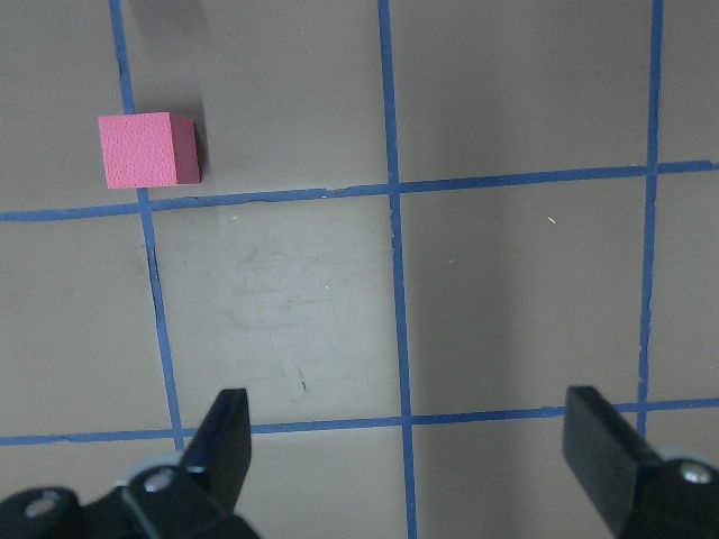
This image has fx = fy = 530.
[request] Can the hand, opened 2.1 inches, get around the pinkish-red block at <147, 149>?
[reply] Nope.
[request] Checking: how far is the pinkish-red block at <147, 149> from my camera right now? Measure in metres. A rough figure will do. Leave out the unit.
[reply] 0.44
